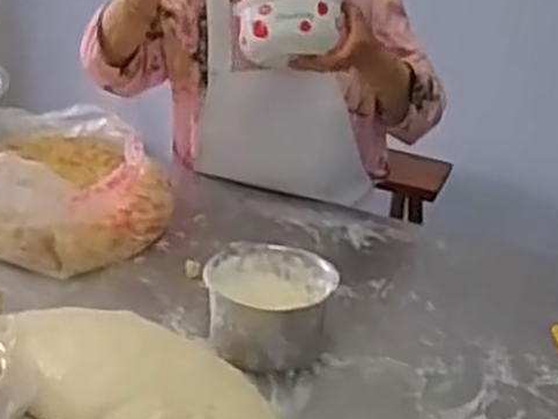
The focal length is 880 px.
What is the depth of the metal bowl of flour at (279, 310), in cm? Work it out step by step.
Opposite edges: (202, 279), (339, 280)
Actual size: about 16.4 cm
Size in the image = sqrt((339 - 202)^2 + (280 - 279)^2) = 137 px
Depth = focal length * actual size / size in the image = 880 * 16.4 / 137 = 105.3 cm
